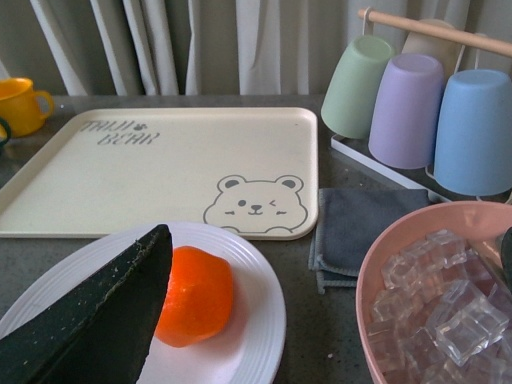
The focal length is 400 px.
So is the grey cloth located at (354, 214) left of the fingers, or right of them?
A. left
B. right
B.

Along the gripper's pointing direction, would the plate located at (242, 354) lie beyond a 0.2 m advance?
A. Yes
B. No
B.

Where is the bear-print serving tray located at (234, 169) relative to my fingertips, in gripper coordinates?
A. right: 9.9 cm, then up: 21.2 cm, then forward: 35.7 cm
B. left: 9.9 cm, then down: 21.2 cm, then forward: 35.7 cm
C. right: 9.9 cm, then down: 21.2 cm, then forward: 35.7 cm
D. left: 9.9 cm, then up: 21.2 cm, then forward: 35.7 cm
B.

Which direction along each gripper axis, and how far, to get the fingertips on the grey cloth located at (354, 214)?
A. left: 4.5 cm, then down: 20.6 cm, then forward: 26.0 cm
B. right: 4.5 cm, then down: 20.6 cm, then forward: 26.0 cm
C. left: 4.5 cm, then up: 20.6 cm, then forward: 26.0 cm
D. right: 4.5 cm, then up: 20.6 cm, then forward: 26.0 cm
B.

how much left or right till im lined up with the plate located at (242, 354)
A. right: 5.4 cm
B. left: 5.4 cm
B.

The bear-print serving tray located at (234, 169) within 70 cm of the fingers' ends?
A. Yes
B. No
A.

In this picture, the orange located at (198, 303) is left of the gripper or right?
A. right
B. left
B.

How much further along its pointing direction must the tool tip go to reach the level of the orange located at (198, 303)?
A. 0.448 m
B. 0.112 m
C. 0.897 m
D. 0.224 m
B.

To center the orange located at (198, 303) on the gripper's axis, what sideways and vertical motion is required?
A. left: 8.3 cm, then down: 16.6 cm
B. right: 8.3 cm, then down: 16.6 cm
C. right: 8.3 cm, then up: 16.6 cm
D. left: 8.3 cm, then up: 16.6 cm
A.

